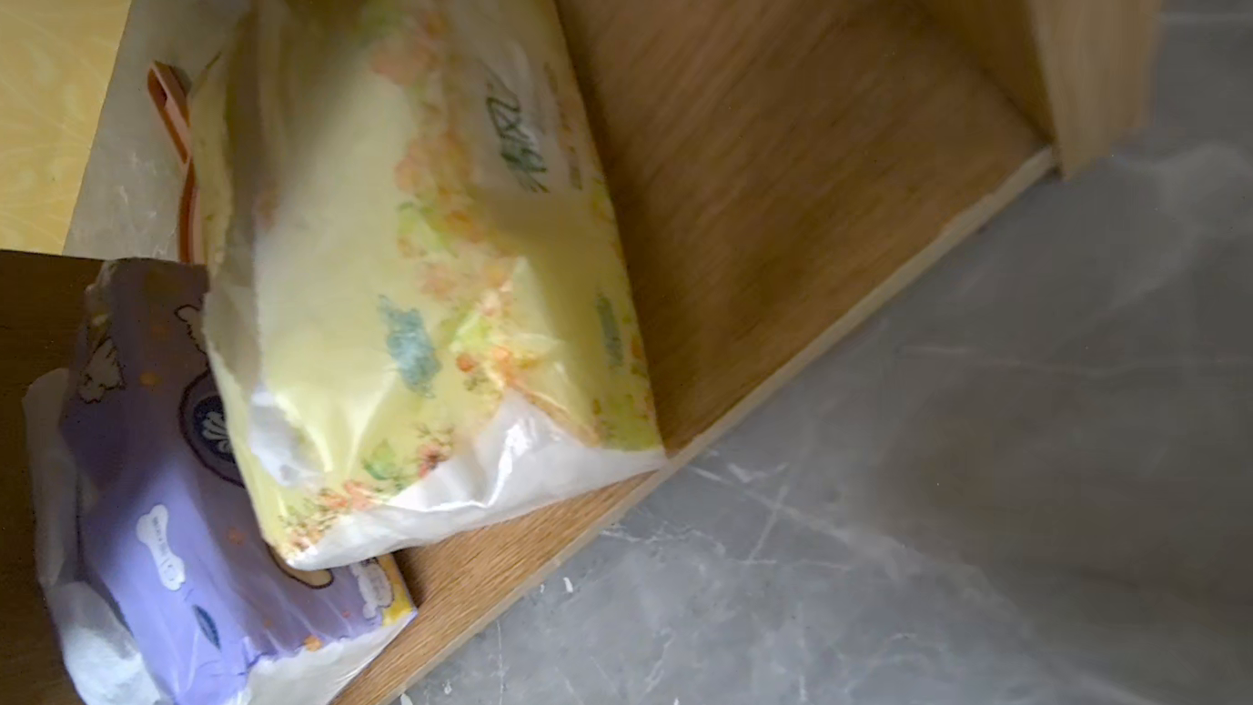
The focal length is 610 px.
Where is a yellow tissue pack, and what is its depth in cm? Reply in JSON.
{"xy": [426, 339], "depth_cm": 10.8}
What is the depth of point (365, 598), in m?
0.18
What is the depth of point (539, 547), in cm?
16.5
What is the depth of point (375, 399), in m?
0.11
